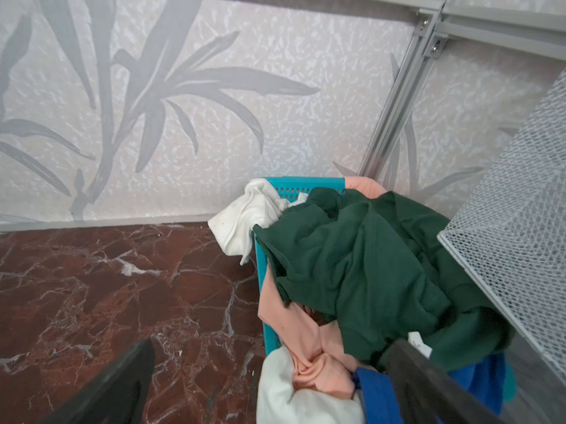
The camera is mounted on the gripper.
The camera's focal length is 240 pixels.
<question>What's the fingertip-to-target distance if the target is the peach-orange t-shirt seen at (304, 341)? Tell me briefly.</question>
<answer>Around 18 centimeters to the peach-orange t-shirt seen at (304, 341).</answer>
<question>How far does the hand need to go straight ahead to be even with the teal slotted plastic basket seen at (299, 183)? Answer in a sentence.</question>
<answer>The teal slotted plastic basket seen at (299, 183) is 37 centimeters ahead.</answer>
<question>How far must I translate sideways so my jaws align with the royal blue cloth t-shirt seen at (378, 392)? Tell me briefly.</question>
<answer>I'd say 10 centimeters to the right.</answer>
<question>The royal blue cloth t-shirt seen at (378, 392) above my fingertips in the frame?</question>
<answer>No.</answer>
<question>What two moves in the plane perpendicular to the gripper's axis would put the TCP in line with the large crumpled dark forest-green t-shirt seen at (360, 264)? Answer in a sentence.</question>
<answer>Move the gripper 12 centimeters to the right and 10 centimeters down.</answer>
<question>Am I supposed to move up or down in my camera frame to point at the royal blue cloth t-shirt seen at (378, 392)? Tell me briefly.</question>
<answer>It's down.</answer>
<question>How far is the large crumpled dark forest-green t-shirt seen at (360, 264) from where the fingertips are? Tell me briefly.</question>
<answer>23 centimeters away.</answer>
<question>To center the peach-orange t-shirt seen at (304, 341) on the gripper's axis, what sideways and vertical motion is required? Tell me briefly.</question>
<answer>Move 4 centimeters to the right and 14 centimeters down.</answer>
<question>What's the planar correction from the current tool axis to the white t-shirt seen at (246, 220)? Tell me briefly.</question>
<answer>It's 3 centimeters to the left and 9 centimeters down.</answer>
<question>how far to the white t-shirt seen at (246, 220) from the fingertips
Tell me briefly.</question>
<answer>approx 28 centimeters</answer>
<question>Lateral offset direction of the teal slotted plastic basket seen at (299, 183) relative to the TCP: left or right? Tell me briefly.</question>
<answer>Right.</answer>
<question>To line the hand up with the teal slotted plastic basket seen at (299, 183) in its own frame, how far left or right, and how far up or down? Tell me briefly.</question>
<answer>It's 6 centimeters to the right and 7 centimeters down.</answer>
